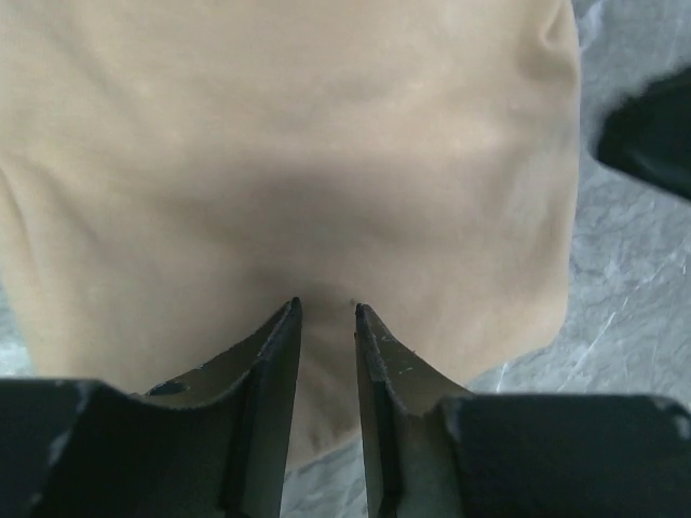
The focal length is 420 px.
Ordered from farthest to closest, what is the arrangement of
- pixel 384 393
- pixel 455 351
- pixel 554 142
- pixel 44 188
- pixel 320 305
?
pixel 554 142, pixel 455 351, pixel 320 305, pixel 44 188, pixel 384 393

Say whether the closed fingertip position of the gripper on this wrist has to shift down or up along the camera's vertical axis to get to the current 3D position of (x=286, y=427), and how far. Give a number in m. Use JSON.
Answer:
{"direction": "down", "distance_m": 0.030}

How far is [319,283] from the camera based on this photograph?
5.99 inches

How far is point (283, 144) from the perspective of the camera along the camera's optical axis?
136 mm

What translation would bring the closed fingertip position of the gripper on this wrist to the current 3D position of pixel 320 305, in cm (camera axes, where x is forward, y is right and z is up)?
(0.5, -0.3, 0.2)

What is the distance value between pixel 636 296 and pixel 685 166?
23.0 centimetres

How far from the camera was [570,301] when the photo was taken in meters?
0.237

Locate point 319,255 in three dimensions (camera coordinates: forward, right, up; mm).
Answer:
(150, -9, 2)

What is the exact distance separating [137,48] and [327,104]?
0.059 meters

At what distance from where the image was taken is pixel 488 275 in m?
0.188

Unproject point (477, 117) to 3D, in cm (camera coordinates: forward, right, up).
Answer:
(17.4, 5.5, 6.0)

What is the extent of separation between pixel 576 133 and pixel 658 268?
0.126 meters

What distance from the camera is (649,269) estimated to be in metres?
0.272

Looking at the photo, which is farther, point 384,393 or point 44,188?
point 44,188

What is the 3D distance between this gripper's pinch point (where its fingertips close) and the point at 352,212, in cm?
3.6

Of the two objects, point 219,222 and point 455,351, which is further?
point 455,351

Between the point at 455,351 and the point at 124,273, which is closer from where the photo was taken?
the point at 124,273

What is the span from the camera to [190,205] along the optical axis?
0.416 feet

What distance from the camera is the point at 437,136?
0.542 ft

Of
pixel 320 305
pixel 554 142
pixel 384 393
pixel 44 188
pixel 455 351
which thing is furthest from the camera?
pixel 554 142

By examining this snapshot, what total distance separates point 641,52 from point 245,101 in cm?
24.7

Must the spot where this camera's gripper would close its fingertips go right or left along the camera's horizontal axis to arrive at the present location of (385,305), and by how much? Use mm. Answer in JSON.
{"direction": "right", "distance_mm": 22}

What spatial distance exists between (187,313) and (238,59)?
80 millimetres

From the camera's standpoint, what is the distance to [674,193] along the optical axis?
81 mm

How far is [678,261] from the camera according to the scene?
288mm

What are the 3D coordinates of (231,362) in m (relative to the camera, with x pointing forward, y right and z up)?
(0.090, -0.024, -0.021)
